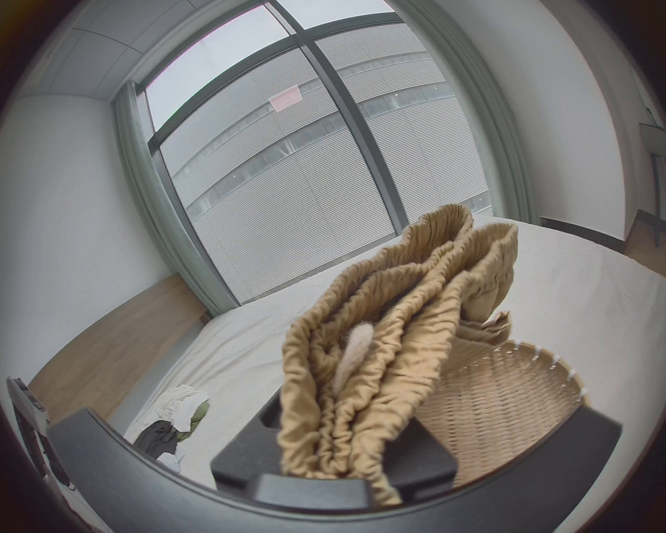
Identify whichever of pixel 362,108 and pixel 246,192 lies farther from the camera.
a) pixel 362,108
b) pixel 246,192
b)
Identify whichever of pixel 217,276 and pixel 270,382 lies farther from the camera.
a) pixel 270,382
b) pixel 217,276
b)
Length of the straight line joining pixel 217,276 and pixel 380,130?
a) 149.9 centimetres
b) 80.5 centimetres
a)
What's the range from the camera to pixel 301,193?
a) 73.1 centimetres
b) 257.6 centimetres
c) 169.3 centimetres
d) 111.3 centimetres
d)
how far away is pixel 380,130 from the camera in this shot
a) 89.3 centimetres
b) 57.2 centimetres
a)
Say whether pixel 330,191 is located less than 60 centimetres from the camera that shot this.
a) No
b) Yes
a)
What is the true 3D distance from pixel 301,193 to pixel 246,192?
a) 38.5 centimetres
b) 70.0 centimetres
a)
